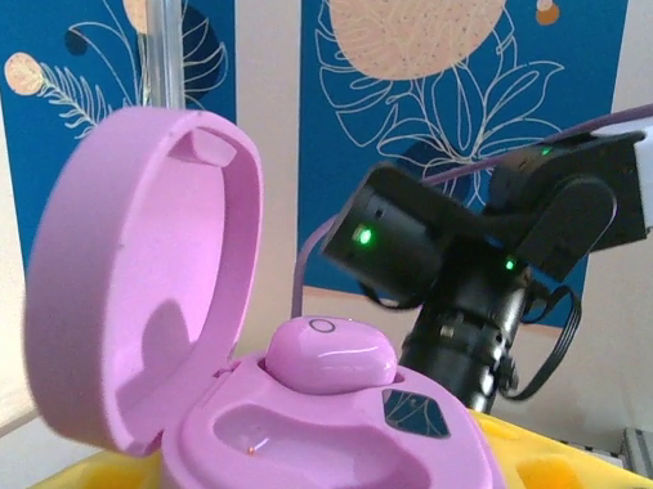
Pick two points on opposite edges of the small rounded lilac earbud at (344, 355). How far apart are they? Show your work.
Physical span ≈ 2.2 cm
Edges: (265, 355), (396, 355)
Span in pixels = 396 − 265 = 131 px
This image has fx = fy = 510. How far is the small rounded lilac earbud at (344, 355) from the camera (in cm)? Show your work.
Distance from the camera = focal length × physical span ÷ span in pixels = 510 × 2.2 ÷ 131 = 8.6 cm
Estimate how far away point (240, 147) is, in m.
0.079
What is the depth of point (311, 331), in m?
0.084
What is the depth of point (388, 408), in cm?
7.4
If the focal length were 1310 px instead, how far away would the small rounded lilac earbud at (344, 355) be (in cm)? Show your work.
Distance from the camera = focal length × physical span ÷ span in pixels = 1310 × 2.2 ÷ 131 = 22.0 cm
